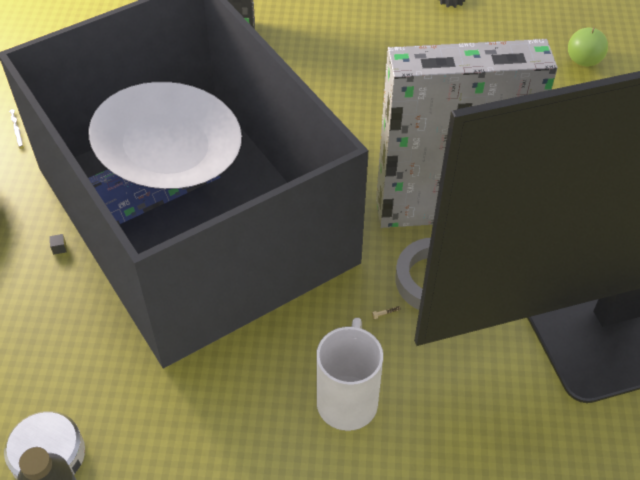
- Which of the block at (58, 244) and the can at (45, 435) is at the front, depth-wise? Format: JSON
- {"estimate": "can"}
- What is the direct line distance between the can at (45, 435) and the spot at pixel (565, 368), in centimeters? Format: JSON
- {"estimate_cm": 62.4}
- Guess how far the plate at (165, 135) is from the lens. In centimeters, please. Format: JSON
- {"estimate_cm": 119.0}
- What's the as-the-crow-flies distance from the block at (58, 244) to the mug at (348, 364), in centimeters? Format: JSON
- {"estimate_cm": 43.3}
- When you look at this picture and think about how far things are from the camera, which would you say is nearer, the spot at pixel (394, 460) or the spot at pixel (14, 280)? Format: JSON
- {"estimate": "spot at pixel (394, 460)"}
